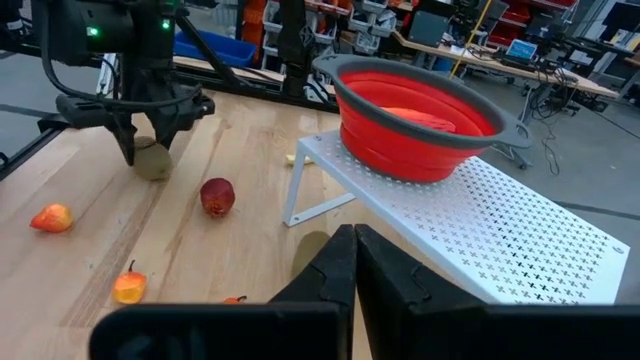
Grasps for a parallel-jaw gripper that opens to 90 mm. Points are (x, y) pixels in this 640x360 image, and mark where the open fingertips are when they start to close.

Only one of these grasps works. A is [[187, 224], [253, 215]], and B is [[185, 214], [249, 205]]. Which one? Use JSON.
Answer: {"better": "B", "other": "slips"}

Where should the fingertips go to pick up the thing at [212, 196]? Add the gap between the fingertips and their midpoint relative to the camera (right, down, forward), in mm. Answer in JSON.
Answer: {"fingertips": [[191, 203], [241, 205]], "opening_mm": 65, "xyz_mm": [-141, 32, 436]}

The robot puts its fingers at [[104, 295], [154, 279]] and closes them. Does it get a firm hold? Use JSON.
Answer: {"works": true}

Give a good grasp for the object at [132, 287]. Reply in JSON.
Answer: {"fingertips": [[102, 302], [158, 285]]}

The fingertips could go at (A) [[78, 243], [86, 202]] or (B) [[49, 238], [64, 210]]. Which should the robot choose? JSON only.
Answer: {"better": "B", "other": "slips"}

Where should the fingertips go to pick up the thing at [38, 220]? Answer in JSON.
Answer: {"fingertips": [[15, 220], [91, 223]]}

